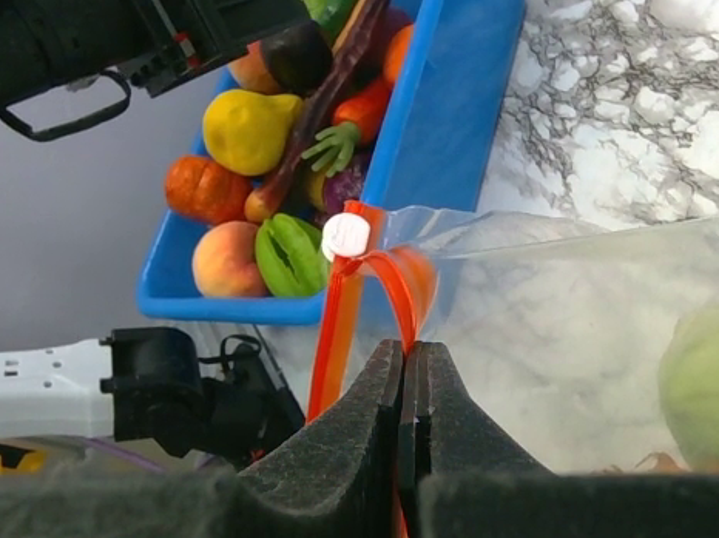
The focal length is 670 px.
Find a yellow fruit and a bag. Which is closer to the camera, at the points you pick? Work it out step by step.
Yellow fruit: at (249, 119), depth: about 54.9 cm
Bag: at (617, 341), depth: about 41.0 cm
Compare the depths: 41.0 < 54.9
Closer to the camera: bag
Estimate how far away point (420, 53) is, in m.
0.457
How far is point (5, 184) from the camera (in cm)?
67.7
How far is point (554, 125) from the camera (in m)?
0.524
